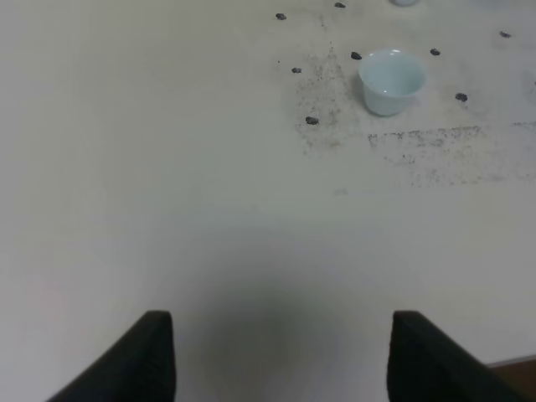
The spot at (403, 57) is 39mm above the table.
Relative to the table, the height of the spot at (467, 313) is 0mm.
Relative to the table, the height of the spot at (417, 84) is 33mm.
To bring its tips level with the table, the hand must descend 207mm.
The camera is 326mm above the table.
